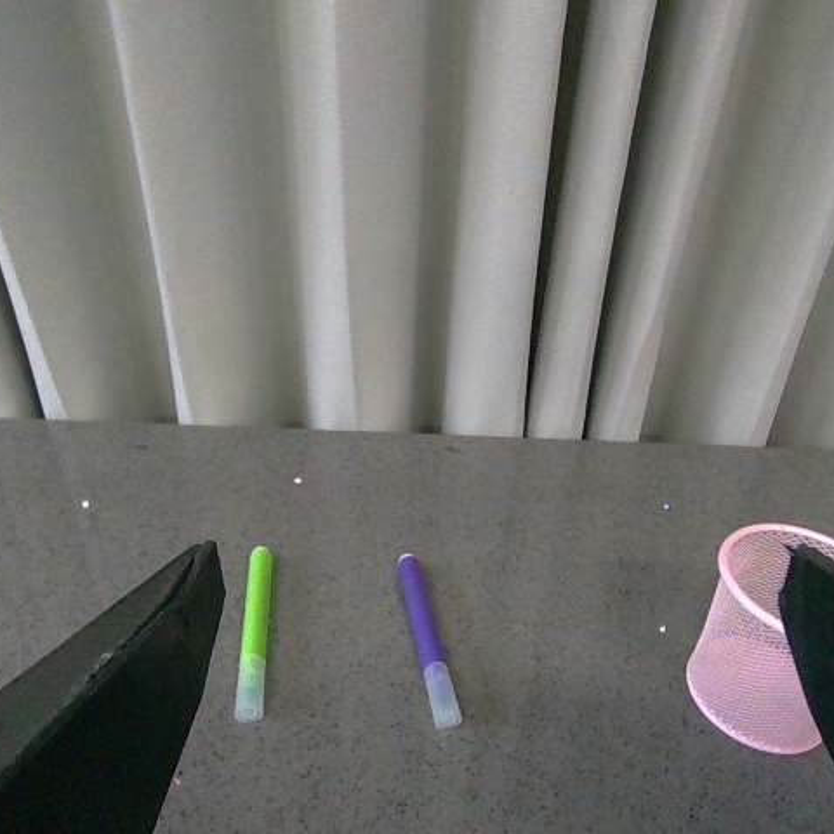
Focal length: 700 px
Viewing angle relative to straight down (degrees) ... 60
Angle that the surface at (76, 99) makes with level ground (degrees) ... 85
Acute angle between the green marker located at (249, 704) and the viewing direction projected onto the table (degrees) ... 8
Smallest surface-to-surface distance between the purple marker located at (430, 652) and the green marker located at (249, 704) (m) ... 0.088
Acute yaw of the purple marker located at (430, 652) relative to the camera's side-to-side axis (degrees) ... 78
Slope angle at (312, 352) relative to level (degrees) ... 87
